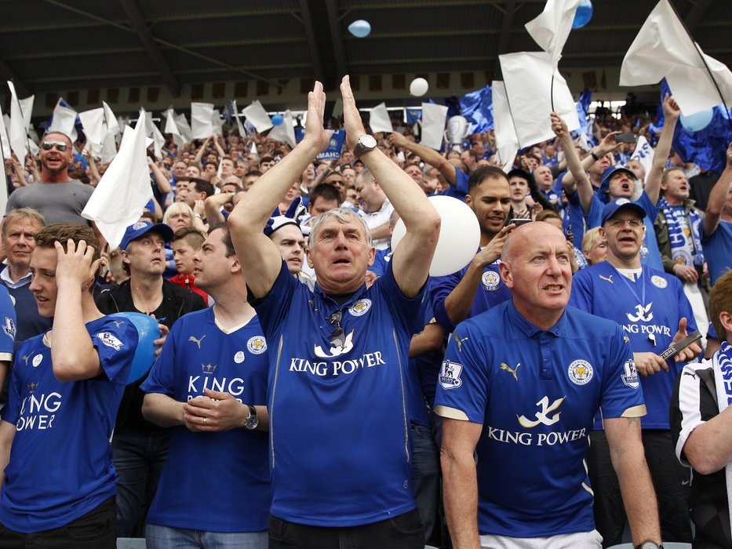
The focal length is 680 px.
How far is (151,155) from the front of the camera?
14492mm

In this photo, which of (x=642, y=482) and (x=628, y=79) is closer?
(x=642, y=482)

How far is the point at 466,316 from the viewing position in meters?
3.16

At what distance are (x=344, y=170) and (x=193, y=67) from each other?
1539cm

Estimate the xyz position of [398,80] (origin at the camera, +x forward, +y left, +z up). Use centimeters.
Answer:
(2289, -110, 651)

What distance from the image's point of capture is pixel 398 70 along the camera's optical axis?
2252 centimetres

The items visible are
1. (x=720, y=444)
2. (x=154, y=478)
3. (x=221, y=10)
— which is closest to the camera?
(x=720, y=444)

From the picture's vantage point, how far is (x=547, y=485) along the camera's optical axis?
98.1 inches

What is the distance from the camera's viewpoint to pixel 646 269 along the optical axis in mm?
3845

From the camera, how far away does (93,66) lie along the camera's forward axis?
72.4ft

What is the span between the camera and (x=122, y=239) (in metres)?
4.38

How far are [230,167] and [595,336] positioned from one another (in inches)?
287

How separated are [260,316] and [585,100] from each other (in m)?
8.98

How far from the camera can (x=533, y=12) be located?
18823 millimetres

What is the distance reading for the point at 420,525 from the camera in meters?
2.39

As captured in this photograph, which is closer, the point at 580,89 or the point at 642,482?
the point at 642,482

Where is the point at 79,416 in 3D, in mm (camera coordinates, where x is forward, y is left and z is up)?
(2504, 1062, -528)

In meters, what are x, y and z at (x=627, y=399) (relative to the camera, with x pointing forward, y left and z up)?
(2.55, -0.97, -0.46)

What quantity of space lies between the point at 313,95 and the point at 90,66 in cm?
2206

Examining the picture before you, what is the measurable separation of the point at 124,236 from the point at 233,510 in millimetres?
2146

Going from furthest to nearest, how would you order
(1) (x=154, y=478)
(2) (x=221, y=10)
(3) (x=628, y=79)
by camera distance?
(2) (x=221, y=10), (3) (x=628, y=79), (1) (x=154, y=478)

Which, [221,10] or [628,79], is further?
[221,10]

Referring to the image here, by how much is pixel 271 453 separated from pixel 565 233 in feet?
15.2
